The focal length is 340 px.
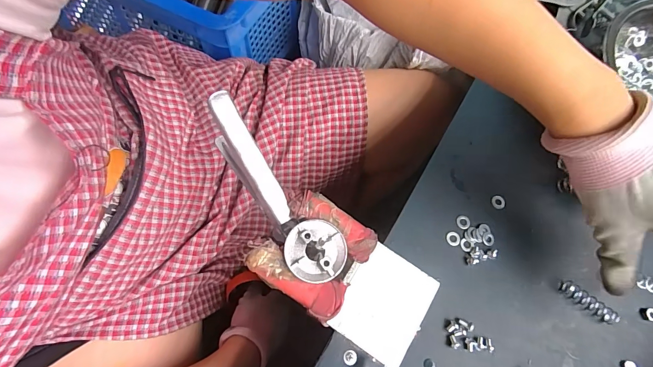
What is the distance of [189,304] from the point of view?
410mm

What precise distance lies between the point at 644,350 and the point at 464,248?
156mm

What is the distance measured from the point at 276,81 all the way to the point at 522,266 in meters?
0.33

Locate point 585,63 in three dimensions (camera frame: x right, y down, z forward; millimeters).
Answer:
(156, -72, 204)

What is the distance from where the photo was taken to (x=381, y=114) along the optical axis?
433mm

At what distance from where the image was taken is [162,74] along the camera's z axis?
375 mm

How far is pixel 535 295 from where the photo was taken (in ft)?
0.90

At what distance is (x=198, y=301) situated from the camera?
1.393 ft

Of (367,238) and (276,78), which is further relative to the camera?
(276,78)

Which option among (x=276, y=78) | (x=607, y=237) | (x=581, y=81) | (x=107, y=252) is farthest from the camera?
(x=276, y=78)

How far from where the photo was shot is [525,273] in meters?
0.28

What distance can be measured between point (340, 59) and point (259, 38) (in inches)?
6.16

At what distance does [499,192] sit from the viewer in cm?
30.6

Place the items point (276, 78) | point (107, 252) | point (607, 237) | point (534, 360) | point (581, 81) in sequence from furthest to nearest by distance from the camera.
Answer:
point (276, 78) > point (107, 252) > point (534, 360) > point (607, 237) > point (581, 81)

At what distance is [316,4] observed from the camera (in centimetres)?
51.6

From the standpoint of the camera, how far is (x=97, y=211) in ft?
0.83

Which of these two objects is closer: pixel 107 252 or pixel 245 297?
pixel 107 252

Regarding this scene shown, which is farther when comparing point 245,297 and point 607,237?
point 245,297

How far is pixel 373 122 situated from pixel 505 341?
27.5 centimetres

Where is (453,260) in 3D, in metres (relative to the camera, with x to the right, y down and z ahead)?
(0.105, 0.063, 0.281)

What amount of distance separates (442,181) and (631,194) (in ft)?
0.43

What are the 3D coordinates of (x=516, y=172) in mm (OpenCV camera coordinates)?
(176, -10, 316)

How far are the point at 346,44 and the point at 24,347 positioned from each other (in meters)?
0.48
